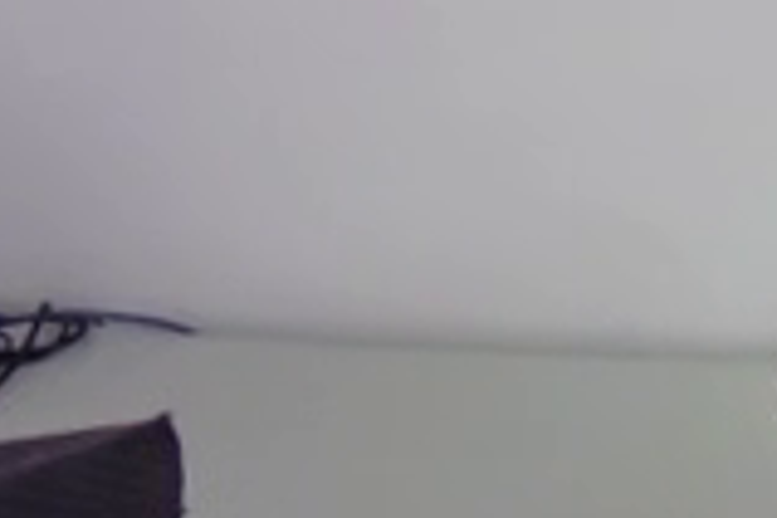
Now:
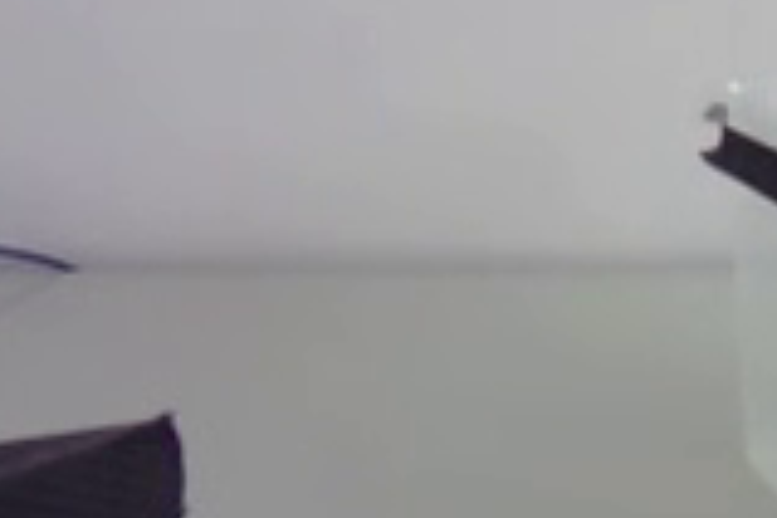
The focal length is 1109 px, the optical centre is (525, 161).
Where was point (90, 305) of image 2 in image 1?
[209, 383]
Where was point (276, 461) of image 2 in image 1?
out of view
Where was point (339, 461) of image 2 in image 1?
out of view
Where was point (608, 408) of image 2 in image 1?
out of view
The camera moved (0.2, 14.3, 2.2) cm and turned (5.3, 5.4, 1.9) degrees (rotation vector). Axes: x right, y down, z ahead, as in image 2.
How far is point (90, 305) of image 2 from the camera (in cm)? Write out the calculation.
Same point in image 1: (209, 383)
Lens distortion: too large to triangulate
Estimated depth ≈ 71.7 cm
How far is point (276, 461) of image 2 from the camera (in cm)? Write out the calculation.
Same point in image 1: out of view, so can't triangulate
Estimated depth ≈ 50.9 cm
